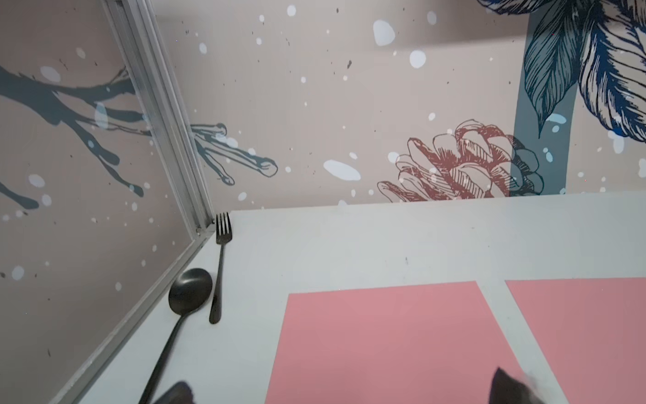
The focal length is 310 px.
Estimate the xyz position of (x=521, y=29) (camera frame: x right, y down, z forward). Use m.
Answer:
(0.278, -0.225, 0.423)

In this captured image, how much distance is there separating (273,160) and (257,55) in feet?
0.500

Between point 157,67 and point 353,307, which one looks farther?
point 157,67

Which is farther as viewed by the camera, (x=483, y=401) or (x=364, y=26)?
(x=364, y=26)

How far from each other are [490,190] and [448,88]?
17.3cm

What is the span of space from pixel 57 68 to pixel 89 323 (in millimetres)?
276

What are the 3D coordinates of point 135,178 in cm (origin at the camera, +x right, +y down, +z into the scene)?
(-26.9, -3.0, 46.7)

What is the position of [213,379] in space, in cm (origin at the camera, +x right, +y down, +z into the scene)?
(-9.6, 14.7, 27.3)

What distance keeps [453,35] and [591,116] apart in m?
0.243

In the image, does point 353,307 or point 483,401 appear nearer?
point 483,401

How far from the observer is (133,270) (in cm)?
44.7

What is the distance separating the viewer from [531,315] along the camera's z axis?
0.278 m

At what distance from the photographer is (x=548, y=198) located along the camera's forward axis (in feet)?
1.479

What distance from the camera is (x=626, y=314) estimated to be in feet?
0.858

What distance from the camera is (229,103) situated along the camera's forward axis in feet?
1.697

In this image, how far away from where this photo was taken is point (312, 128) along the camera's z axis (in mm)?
514

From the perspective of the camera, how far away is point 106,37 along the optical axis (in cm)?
43.7

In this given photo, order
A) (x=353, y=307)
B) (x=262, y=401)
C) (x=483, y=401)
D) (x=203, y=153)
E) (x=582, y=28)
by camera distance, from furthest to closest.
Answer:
1. (x=203, y=153)
2. (x=582, y=28)
3. (x=353, y=307)
4. (x=262, y=401)
5. (x=483, y=401)

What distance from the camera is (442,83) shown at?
462mm

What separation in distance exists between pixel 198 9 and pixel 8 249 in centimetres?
35.8

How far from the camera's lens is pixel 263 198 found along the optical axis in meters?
0.572

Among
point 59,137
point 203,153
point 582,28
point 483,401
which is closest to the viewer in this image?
point 483,401

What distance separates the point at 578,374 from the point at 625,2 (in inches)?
18.06
